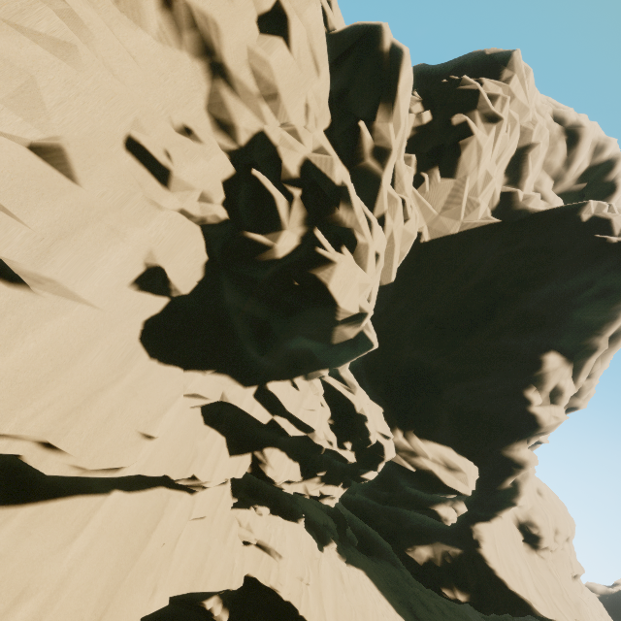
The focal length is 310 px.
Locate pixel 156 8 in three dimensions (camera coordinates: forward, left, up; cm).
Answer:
(619, 307, 603)

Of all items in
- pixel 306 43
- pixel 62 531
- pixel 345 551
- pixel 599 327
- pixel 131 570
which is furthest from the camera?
pixel 345 551

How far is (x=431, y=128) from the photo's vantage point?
55.7ft

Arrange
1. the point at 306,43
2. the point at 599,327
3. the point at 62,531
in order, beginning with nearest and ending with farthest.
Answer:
the point at 62,531 → the point at 306,43 → the point at 599,327

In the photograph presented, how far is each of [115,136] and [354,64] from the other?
348 inches

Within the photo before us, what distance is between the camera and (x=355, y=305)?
33.5 feet

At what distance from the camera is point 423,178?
55.8ft

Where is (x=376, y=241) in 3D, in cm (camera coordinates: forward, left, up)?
(1123, -240, 251)

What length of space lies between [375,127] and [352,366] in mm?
12848

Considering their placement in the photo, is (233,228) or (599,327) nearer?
(233,228)

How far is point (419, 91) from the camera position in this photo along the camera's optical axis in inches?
696

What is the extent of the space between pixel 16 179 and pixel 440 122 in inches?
742

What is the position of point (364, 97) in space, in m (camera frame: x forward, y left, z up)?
(11.64, -2.02, 7.98)

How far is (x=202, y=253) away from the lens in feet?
29.0

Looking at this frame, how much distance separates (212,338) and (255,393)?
10.6 feet

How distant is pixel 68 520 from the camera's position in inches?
296

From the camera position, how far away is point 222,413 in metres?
12.5

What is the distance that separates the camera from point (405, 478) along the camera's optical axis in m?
22.0

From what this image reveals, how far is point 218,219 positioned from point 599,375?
3210 cm

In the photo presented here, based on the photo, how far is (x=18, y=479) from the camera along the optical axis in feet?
23.2

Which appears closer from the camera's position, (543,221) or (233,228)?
(233,228)

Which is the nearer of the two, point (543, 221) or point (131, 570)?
point (131, 570)

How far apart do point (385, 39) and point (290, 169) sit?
5908 mm
